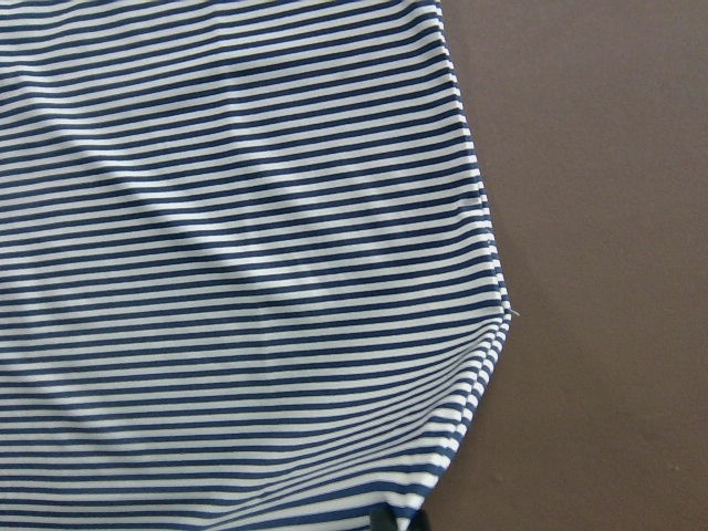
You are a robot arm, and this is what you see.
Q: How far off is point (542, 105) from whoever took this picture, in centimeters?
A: 23.0 centimeters.
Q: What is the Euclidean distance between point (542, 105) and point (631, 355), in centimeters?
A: 11.7 centimeters.
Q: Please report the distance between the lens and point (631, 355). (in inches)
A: 8.8 inches.
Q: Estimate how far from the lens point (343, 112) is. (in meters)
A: 0.244 meters.
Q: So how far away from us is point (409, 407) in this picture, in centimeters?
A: 21.0 centimeters.
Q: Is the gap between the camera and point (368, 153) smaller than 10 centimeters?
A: No.
